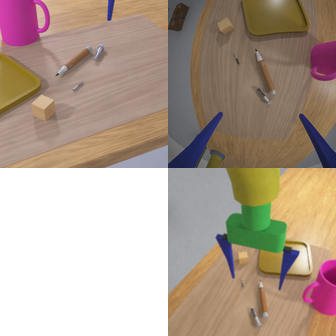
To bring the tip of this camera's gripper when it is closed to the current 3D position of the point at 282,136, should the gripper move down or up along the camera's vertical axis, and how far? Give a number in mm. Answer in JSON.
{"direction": "down", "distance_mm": 146}

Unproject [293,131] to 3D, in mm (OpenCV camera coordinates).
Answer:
(141, 170, 230)

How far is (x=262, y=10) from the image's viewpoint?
0.468ft

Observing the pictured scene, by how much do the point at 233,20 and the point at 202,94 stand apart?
221 mm

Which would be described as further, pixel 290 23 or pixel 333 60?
pixel 290 23

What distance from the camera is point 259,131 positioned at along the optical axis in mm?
237

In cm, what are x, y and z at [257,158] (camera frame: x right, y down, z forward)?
(1.6, 37.5, 30.1)

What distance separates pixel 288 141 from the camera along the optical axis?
0.811 ft

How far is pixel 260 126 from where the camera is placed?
0.230m

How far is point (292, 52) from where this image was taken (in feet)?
0.544

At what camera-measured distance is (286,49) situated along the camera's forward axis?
166 millimetres

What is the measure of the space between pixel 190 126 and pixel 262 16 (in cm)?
249.4

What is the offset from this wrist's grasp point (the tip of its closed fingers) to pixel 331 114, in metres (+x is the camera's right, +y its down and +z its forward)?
(0.292, 0.081, 0.106)

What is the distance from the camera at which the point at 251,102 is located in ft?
0.690

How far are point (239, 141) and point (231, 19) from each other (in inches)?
15.65

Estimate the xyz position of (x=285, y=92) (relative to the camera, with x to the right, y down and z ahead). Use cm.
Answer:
(8.2, 2.1, 19.4)

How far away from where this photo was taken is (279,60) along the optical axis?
0.175 meters

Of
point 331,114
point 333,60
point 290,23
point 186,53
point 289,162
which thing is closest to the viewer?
point 333,60

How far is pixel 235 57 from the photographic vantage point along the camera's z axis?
18.4 cm

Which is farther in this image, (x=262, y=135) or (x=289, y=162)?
(x=289, y=162)

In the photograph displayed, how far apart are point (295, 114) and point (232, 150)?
329 millimetres

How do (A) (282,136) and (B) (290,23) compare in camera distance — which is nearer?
(B) (290,23)

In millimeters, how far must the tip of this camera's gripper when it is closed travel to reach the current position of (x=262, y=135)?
207

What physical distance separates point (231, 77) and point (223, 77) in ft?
0.070

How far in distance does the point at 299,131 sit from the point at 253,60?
0.281m

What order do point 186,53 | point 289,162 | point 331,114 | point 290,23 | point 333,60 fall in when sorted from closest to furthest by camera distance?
point 333,60, point 290,23, point 331,114, point 289,162, point 186,53

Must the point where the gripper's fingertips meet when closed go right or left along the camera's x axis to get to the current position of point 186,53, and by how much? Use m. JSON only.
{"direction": "left", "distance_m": 1.133}
